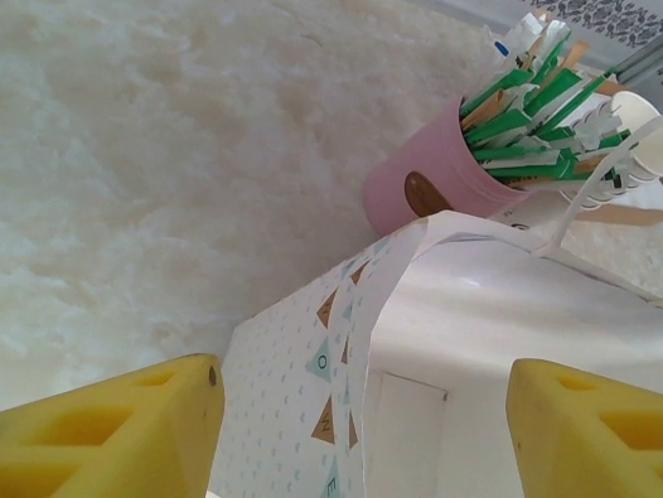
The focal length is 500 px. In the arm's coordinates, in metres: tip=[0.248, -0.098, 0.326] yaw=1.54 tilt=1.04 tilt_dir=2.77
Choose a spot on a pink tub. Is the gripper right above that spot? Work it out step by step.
Pink tub: at (427, 177)
Spot straight below the gripper: (137, 440)
Gap right in the image ≈ 0.174 m
Gap up in the image ≈ 0.201 m
Image right, in the arm's axes = (cos(yaw), sin(yaw)) = (cos(1.54), sin(1.54)) = (0.031, 1.000)
Image up, in the arm's axes = (-sin(yaw), cos(yaw)) = (-1.000, 0.031)
Move = gap right * image right + gap up * image up = 0.174 * (0.031, 1.000) + 0.201 * (-1.000, 0.031) = (-0.196, 0.180) m
Goal = tip + move = (0.248, -0.098) + (-0.196, 0.180) = (0.052, 0.082) m
Length of the move = sqrt((-0.196)^2 + 0.180^2) = 0.266 m
Lined up (within 0.02 m)? 0.266 >= 0.02, so no
